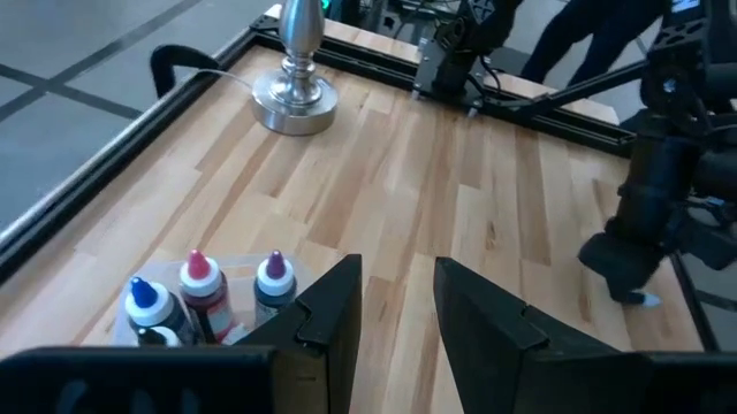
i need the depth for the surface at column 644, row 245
16 inches
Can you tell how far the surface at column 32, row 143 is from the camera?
58 inches
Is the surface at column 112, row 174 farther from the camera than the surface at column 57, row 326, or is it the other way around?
the surface at column 112, row 174
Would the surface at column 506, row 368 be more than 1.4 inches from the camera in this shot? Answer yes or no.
yes
